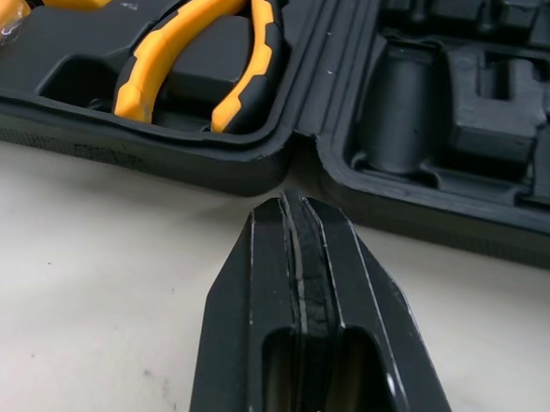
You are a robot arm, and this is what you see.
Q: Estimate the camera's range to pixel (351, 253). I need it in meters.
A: 0.07 m.
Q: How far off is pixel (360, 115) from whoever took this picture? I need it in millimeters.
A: 121 mm.
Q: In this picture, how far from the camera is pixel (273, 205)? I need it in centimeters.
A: 8 cm.
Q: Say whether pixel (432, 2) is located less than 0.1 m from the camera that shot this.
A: No.
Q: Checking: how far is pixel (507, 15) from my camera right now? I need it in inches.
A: 6 in.
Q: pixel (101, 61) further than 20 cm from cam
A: No.
